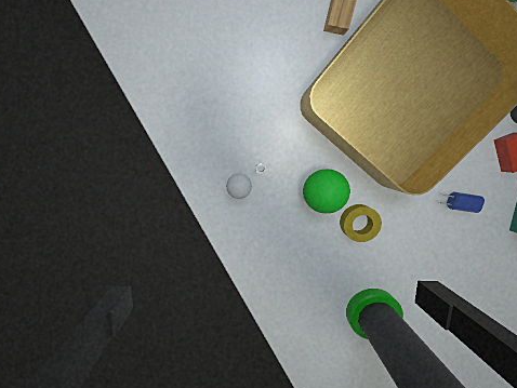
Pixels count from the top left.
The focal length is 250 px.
(1) How distant is the block located at 343,1 from the gripper fingertips, in inches? Number only.
Solution: 16.0
(2) How far off are the gripper fingertips from the ball located at 326,190, in inches? Number only.
Solution: 10.9
(3) What's the planar correction from the current tool axis to the bin located at 425,74, in inches? Number only. Use signs: + is right and down.
Solution: 10.4, -6.1
(4) Give me the range from the camera to the roll of tape located at 369,227. Report lengths in inches. Number only.
Solution: 16.2
(5) Tell me which way, left or right, the TCP should go for the charger located at 464,202.
Solution: right
(6) remaining end effector advance to the bin located at 425,74, in inches? Number only.
Solution: 12.2
